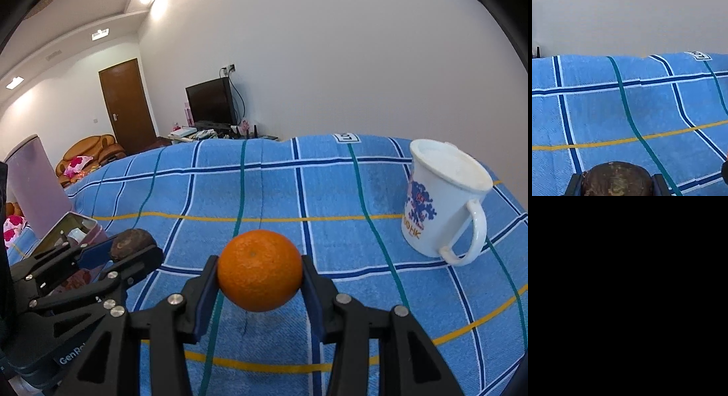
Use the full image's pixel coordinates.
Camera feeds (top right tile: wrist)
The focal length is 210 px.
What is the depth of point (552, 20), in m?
1.332
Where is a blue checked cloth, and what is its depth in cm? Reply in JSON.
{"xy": [545, 126], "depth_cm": 23.3}
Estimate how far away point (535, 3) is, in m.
1.293
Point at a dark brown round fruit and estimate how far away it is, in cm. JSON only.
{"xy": [617, 192], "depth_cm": 10.0}
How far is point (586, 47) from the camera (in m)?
1.357
